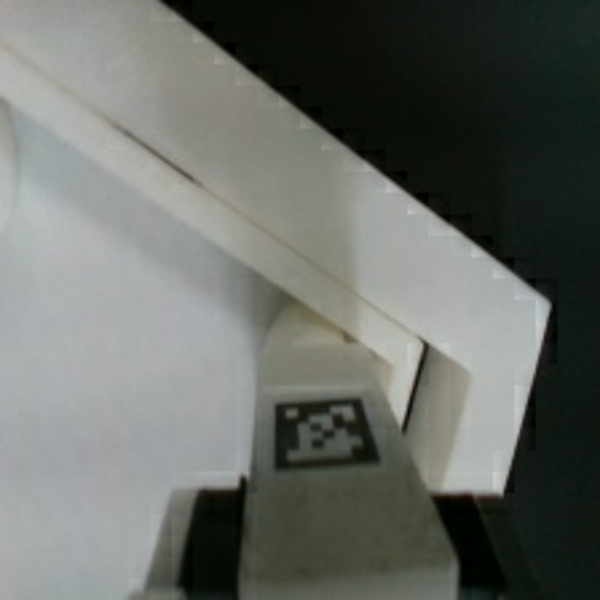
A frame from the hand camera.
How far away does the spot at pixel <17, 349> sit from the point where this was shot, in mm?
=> 142 millimetres.
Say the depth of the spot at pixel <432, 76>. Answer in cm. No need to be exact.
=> 15 centimetres.
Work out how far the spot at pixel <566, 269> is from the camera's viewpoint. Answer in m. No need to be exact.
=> 0.16 metres.
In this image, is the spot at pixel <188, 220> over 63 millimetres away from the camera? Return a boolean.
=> True
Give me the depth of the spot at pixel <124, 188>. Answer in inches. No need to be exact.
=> 5 inches.
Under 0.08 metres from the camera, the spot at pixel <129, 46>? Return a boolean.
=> False
